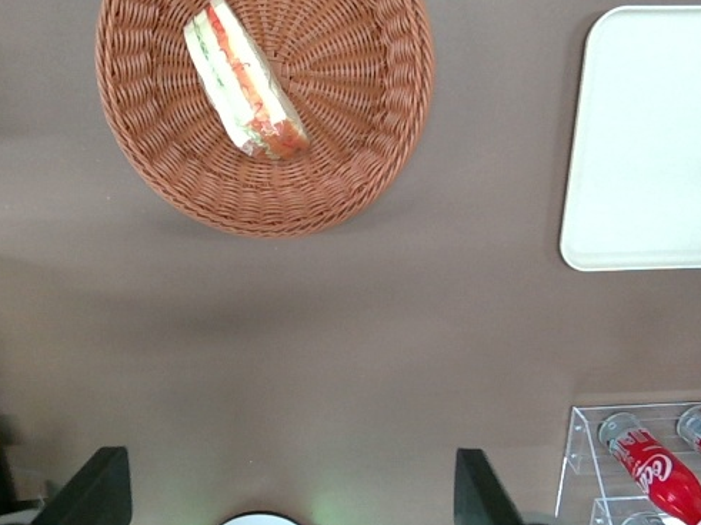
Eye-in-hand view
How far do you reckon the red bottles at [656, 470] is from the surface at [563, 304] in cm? Approximately 20.6cm
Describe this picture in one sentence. A wrapped sandwich lies in a round woven basket on a grey-brown surface, with a white tray and a clear container of red-labelled bottles to the right and dark gripper fingers at the bottom edge.
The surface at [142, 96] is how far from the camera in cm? Approximately 51.1cm
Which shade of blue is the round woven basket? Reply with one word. Brown
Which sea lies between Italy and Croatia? The Adriatic Sea lies between Italy and Croatia.
